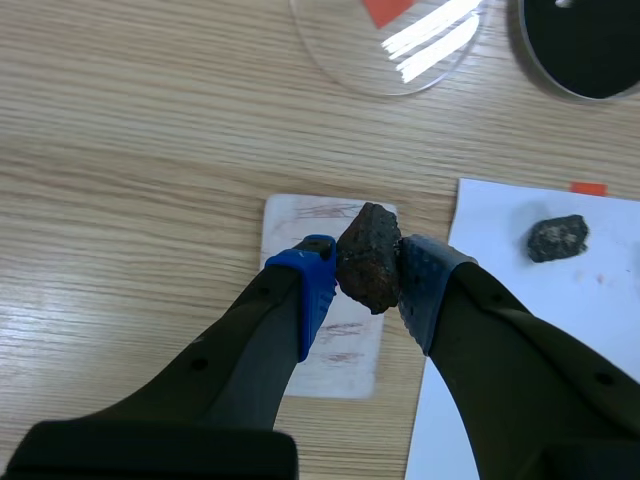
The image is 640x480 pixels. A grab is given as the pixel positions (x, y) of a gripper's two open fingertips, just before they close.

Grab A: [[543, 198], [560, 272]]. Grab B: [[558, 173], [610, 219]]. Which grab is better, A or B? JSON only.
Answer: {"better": "A", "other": "misses"}

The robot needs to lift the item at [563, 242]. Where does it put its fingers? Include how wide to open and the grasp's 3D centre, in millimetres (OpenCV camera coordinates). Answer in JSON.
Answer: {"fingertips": [[539, 198], [558, 275]], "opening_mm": 43, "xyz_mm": [117, -5, 202]}

